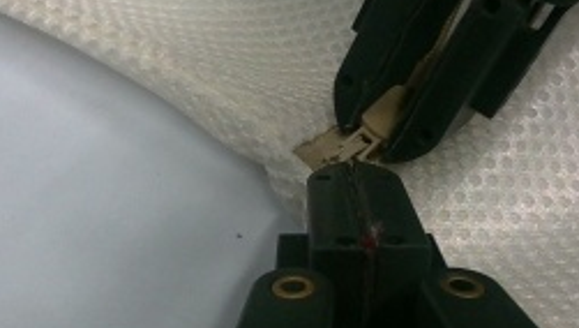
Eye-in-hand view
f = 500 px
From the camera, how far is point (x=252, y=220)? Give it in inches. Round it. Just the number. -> 5
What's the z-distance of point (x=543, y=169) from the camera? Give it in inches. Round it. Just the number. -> 5
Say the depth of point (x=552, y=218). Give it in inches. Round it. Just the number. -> 4
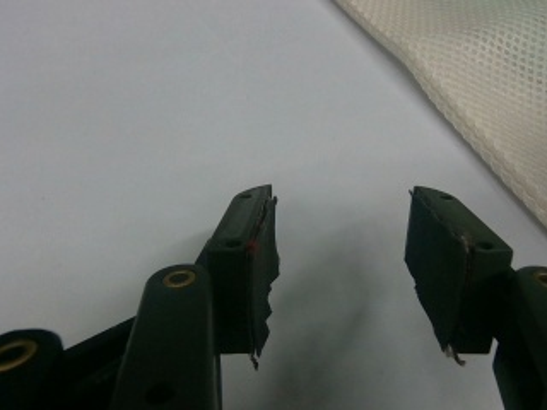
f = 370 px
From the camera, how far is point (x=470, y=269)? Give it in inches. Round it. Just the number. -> 3
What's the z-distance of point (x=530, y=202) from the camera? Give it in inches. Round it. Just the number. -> 5
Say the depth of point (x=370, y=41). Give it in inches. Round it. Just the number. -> 8
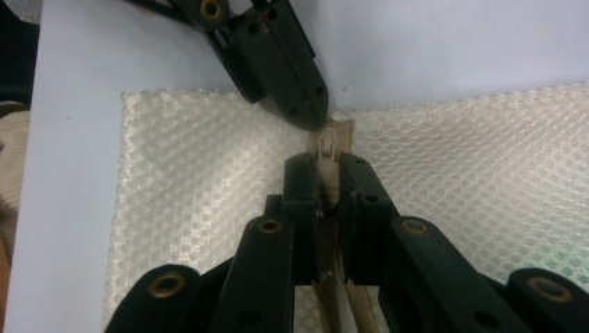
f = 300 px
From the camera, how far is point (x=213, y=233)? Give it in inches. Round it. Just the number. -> 4
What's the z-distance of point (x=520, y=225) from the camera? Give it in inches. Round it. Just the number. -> 5
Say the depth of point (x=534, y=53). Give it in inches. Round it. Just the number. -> 5
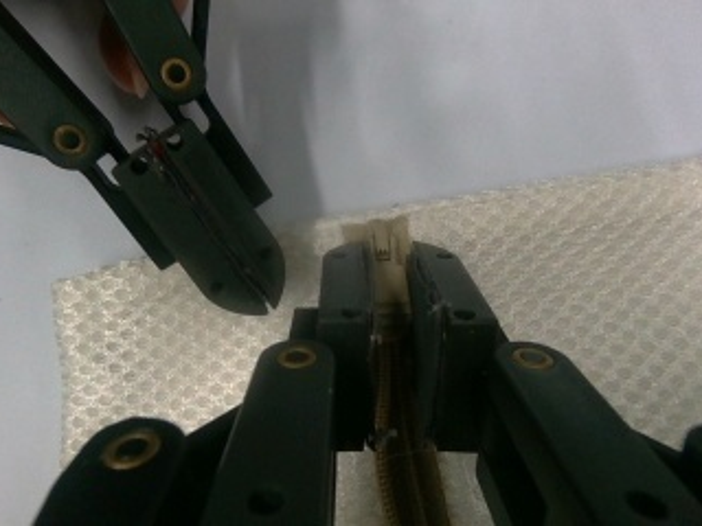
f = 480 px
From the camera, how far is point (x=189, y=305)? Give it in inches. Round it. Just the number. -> 5
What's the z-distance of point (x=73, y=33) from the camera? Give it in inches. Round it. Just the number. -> 6
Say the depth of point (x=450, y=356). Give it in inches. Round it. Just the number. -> 3
